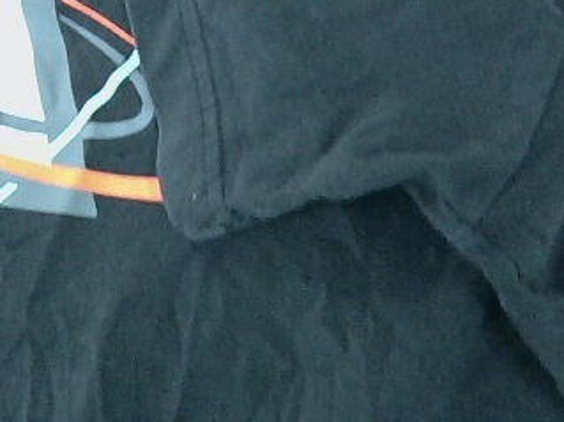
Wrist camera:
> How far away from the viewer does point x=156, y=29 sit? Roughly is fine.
270 millimetres.
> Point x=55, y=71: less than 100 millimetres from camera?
No.
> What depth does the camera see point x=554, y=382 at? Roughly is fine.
239 millimetres.
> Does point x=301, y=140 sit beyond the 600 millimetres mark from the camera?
No.
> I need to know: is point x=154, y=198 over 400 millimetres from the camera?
No.
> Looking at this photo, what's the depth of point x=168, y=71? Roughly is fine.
265 millimetres.
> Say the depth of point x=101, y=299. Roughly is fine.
262 millimetres.
